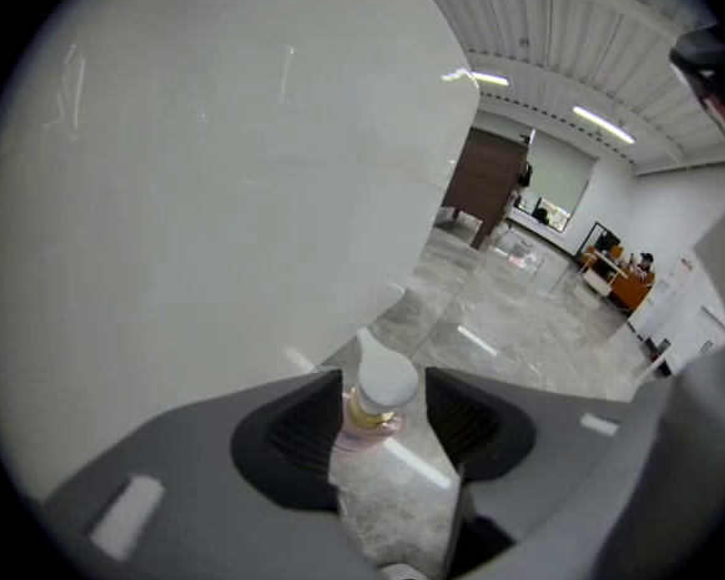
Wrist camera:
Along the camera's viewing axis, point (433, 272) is 75.6 centimetres out.
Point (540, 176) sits 295.7 centimetres from the camera.
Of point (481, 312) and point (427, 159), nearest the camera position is point (427, 159).
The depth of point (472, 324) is 54.7 centimetres.
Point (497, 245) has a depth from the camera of 143.3 centimetres.
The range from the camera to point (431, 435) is 29.4 centimetres.
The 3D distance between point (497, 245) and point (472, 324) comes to 134.2 centimetres.
